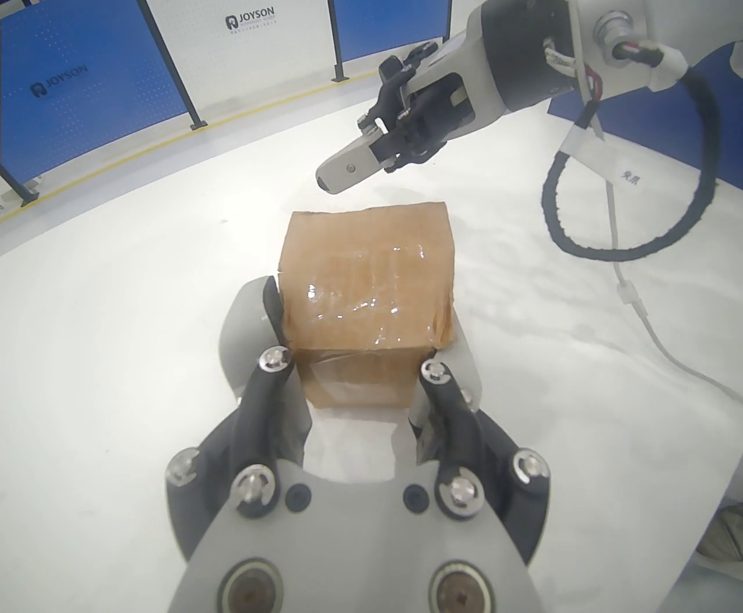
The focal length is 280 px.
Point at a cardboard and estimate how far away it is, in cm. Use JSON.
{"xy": [364, 281], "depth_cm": 11.8}
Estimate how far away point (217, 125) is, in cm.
238.5
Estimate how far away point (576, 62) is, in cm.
9.9
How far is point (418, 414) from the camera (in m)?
0.091
